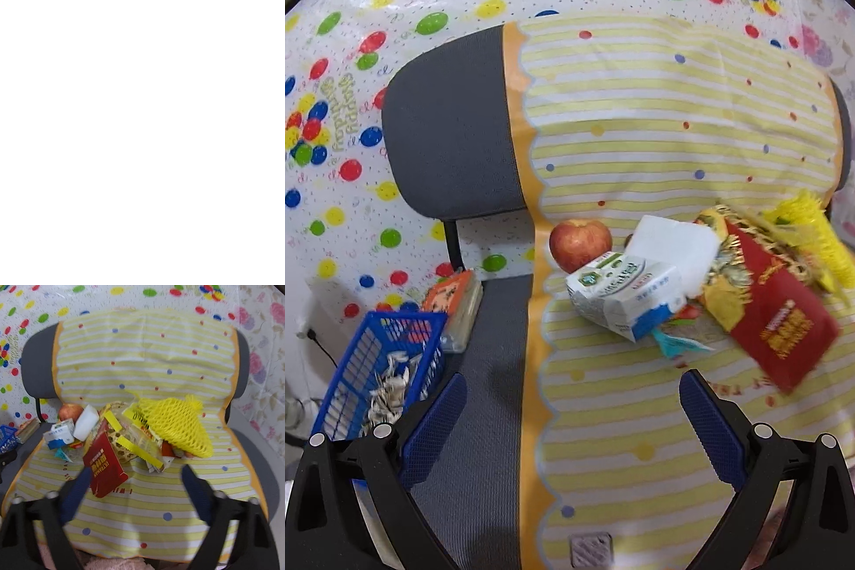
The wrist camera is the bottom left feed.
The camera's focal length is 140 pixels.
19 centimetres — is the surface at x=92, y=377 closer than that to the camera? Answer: no
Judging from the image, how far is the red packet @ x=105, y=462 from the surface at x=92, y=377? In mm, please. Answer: approx. 258 millimetres
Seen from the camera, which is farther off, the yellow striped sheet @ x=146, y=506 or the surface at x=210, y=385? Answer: the surface at x=210, y=385
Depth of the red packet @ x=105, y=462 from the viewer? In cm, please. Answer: approx. 20.3 centimetres
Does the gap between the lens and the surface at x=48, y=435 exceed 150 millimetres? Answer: yes
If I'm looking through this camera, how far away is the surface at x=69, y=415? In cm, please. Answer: approx. 35.6 centimetres
